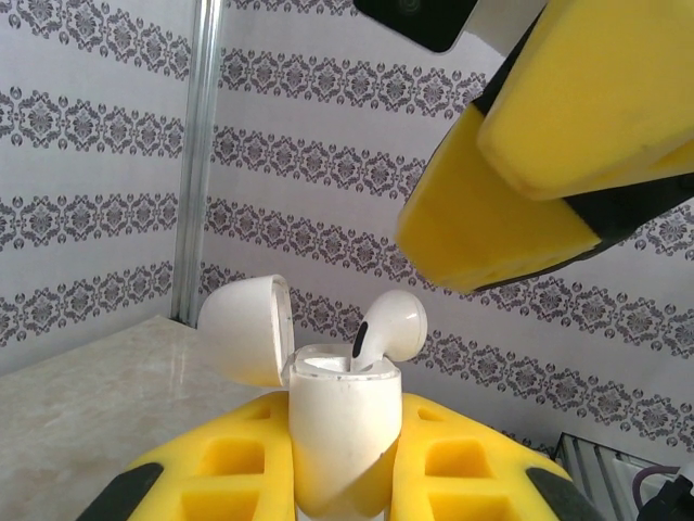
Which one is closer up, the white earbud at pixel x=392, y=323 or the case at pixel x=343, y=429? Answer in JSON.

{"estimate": "case"}

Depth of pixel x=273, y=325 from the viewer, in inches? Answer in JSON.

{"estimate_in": 2.8}

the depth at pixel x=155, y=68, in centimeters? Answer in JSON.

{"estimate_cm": 69.4}

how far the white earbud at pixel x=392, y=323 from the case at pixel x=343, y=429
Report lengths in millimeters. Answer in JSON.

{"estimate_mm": 27}

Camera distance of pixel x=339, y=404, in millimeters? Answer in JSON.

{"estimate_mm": 68}

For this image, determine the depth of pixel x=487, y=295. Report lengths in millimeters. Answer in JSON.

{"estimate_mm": 668}

